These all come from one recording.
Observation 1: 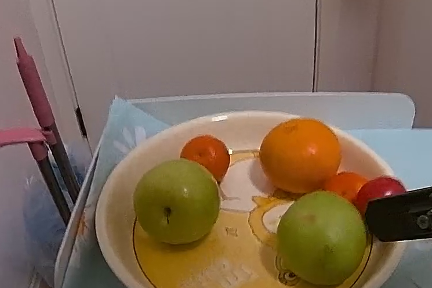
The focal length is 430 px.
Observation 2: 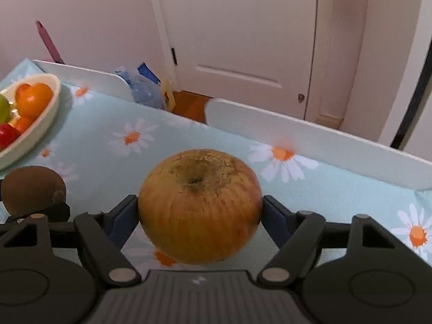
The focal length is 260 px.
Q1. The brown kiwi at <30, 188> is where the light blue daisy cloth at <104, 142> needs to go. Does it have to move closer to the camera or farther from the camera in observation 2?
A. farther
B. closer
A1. B

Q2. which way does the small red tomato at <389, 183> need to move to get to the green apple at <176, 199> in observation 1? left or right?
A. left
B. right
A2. A

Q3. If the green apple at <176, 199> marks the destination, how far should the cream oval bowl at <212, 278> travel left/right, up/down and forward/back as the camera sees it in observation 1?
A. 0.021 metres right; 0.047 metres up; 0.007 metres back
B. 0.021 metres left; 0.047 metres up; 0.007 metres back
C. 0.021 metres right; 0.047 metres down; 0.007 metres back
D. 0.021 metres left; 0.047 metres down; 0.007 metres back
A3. B

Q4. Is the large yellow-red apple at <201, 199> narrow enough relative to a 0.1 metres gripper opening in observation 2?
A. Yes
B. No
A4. A

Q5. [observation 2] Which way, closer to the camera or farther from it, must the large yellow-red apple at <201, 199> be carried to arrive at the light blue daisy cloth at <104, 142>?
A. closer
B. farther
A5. B

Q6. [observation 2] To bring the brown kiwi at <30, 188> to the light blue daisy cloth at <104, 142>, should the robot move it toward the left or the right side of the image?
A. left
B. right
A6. B

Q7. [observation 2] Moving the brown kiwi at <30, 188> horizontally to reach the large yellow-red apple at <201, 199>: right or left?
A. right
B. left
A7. A

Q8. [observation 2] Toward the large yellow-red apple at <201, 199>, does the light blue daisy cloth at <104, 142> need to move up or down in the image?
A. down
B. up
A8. A

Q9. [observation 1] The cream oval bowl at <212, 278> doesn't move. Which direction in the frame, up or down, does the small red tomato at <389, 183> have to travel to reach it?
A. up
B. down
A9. B

